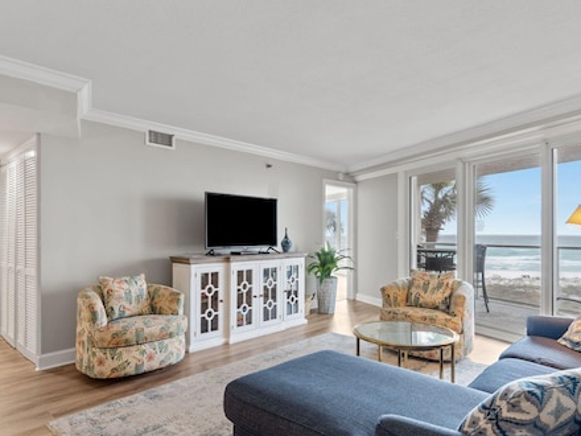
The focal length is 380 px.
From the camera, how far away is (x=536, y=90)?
10.5ft

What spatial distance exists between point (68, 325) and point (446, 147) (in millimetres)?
4631

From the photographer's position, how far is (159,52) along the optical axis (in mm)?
2557

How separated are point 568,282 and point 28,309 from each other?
5.19 metres

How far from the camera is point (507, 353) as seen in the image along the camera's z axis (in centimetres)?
238

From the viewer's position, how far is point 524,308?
4.07m

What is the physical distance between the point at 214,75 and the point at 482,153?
10.5 feet

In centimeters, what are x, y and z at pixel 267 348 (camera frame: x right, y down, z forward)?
(-24, 136, 391)

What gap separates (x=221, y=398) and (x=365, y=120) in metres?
2.97

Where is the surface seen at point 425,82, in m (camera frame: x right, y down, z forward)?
(1.07, -1.06, 3.05)

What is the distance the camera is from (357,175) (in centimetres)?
643

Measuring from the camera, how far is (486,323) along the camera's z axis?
4.41m

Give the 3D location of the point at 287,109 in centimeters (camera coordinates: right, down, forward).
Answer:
(-3, -103, 367)

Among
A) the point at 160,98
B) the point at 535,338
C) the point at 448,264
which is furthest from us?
the point at 448,264

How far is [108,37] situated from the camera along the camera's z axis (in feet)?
7.73

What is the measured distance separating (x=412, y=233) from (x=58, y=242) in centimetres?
441

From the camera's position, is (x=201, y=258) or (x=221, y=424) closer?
(x=221, y=424)

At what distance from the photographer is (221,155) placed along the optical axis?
4.77m

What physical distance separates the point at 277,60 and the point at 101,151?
7.03 ft

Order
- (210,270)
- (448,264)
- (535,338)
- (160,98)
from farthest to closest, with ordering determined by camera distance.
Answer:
(448,264)
(210,270)
(160,98)
(535,338)

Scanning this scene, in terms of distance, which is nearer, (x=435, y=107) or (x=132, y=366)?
(x=132, y=366)

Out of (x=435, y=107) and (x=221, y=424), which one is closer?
(x=221, y=424)

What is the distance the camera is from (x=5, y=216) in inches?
162
